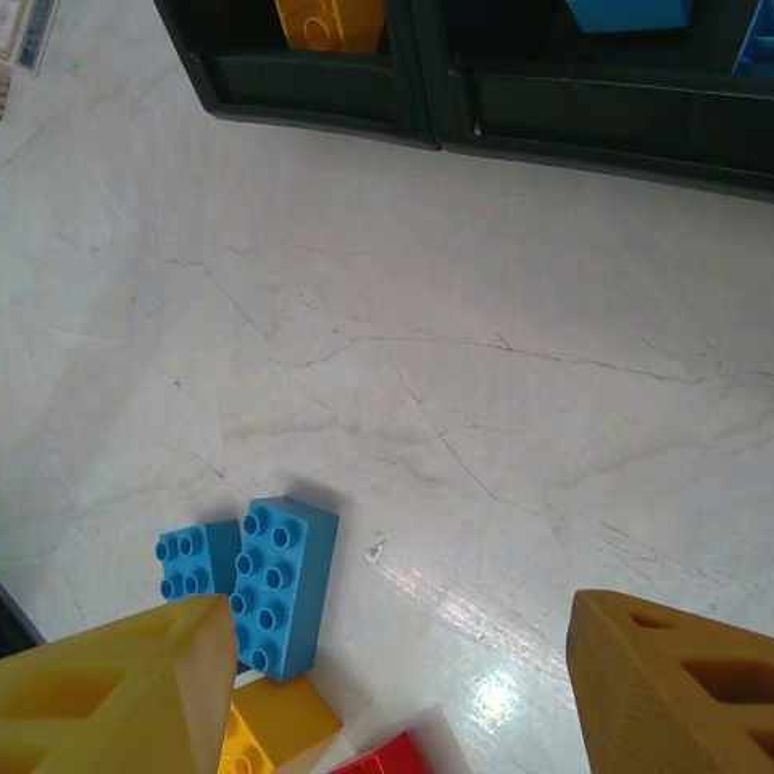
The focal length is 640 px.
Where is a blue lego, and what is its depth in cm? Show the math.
Location: (284, 563)
Endpoints: (237, 581), (324, 596)
Size in the image = sqrt((324 - 237)**2 + (596 - 581)**2) = 88 px
Actual size ~ 3.6 cm
Depth = focal length * actual size / size in the image = 640 * 3.6 / 88 = 26.2 cm
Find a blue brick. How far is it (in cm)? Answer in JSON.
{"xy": [197, 555], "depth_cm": 26.8}
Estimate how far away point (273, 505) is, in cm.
24.9
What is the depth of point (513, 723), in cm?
20.6
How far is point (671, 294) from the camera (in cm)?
18.8
